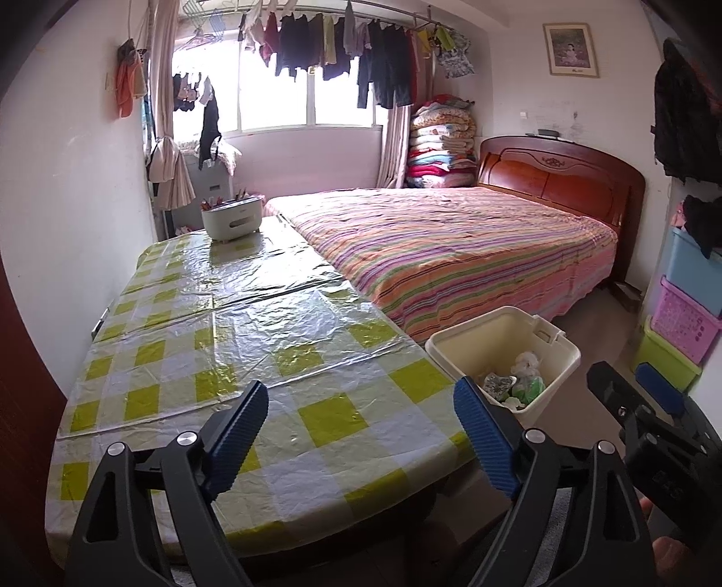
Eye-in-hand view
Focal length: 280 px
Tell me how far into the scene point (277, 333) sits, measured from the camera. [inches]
Its depth is about 15.2 in.
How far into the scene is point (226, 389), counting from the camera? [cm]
Its depth is about 29.0 cm.
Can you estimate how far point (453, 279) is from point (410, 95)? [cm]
About 247.6 cm.
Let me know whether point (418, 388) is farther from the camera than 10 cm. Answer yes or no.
Yes.
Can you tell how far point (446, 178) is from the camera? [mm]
The camera is 2398 mm from point (446, 178).
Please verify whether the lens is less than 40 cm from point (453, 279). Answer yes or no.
No.
